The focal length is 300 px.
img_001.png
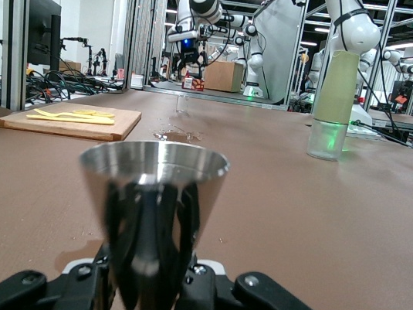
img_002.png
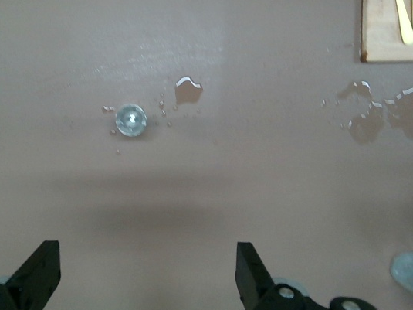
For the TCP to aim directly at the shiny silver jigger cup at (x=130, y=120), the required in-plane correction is 6.4 centimeters to the left and 5.1 centimeters up.
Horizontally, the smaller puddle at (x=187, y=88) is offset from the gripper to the right.
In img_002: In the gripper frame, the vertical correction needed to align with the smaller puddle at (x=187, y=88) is 11.1 centimeters up.
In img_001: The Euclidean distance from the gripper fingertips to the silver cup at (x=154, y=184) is 9.1 centimeters.
